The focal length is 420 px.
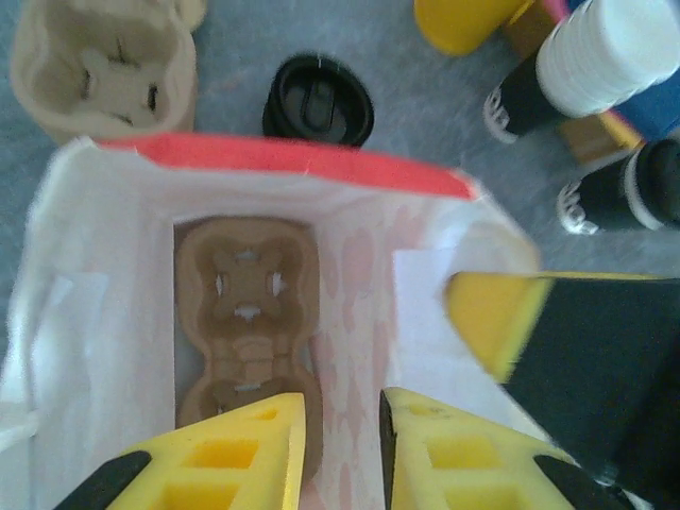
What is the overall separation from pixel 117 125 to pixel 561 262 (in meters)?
0.462

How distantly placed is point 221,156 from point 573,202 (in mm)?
468

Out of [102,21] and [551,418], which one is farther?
[102,21]

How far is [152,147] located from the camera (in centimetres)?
9.9

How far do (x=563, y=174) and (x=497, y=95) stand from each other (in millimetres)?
134

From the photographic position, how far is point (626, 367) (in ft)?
0.354

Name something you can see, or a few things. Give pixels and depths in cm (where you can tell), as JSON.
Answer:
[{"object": "dark paper cup", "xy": [622, 191], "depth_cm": 39.6}, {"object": "black lid", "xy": [319, 101], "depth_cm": 35.4}, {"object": "brown pulp cup carrier", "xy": [247, 303]}]

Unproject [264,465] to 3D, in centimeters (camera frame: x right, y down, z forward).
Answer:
(-1.0, 3.1, 6.1)

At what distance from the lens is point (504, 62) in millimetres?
483

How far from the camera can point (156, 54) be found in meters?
0.309

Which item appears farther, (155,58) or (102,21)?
(155,58)

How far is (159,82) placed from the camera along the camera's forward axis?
298 millimetres

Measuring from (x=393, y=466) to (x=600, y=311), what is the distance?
0.075m

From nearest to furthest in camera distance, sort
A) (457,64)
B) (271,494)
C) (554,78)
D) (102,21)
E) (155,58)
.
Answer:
1. (271,494)
2. (102,21)
3. (155,58)
4. (554,78)
5. (457,64)

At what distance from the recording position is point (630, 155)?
0.400 m

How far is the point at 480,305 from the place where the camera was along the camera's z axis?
0.136 meters

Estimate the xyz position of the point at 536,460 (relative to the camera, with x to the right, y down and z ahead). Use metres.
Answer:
(0.029, 0.030, 0.060)

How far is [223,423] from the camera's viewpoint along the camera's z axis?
0.074m
